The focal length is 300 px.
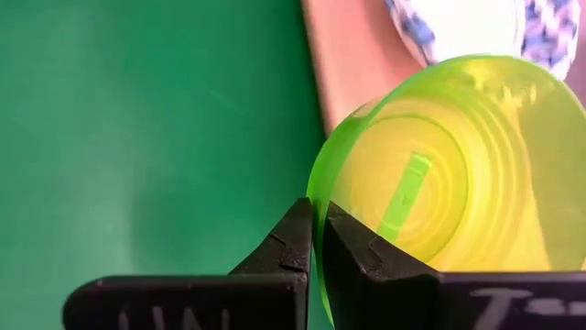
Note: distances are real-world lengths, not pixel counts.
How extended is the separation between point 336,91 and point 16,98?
0.214 m

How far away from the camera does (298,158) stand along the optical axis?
0.252 m

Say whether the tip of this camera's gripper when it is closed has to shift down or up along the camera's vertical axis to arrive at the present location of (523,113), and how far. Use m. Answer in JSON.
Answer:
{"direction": "up", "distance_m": 0.041}

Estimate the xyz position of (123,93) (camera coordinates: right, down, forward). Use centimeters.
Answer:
(-12.0, -5.2, 21.3)

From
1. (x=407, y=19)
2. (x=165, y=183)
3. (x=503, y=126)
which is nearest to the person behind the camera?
(x=503, y=126)

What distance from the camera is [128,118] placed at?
212mm

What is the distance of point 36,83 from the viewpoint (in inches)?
7.72

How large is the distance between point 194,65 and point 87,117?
0.084m

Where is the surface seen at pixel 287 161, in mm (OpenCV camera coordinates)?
(-2, -3, 249)

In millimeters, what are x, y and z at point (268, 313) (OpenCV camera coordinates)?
(-2, 17, 35)

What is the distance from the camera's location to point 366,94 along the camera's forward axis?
0.739ft

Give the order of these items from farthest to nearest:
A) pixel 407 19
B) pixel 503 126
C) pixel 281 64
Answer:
pixel 281 64
pixel 407 19
pixel 503 126

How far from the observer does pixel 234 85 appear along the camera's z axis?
0.240 metres

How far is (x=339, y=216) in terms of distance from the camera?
0.089m

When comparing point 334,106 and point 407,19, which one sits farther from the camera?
point 334,106

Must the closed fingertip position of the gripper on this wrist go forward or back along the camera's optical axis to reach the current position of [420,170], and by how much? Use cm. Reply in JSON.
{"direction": "forward", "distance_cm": 3.0}

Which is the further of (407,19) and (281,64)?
(281,64)

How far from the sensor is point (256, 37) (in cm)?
25.1

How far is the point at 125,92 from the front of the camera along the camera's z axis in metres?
0.213

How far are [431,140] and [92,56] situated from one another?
0.746 ft

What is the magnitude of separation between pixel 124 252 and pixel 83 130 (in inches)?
3.47

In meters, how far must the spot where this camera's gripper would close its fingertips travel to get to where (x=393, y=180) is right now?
0.048

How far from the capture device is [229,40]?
0.796ft

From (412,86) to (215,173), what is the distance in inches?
6.14

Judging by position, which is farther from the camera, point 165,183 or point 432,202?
point 165,183

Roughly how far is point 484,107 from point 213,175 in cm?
17.7

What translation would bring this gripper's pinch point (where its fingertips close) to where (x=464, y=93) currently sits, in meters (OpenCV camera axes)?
(0.064, -0.049, 0.016)
